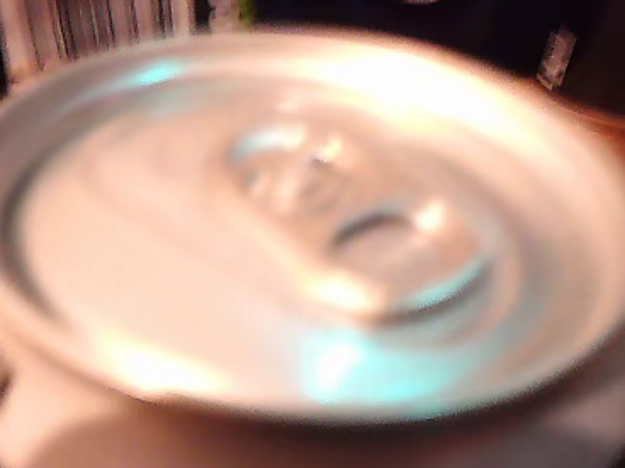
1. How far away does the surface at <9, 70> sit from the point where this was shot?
0.224 metres
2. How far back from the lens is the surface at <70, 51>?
0.232 metres
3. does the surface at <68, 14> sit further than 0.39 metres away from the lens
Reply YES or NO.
NO
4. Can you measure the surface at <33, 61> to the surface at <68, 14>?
0.018 metres
